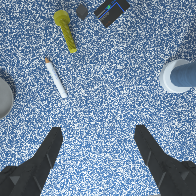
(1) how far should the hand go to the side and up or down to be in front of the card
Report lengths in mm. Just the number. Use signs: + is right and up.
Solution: [38, 183]
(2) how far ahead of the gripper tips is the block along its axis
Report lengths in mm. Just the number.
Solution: 227
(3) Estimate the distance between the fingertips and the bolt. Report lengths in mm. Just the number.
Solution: 275
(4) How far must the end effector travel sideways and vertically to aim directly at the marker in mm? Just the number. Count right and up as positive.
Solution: [-111, 20]
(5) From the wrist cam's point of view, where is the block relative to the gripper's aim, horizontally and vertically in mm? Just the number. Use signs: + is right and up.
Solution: [-37, 175]
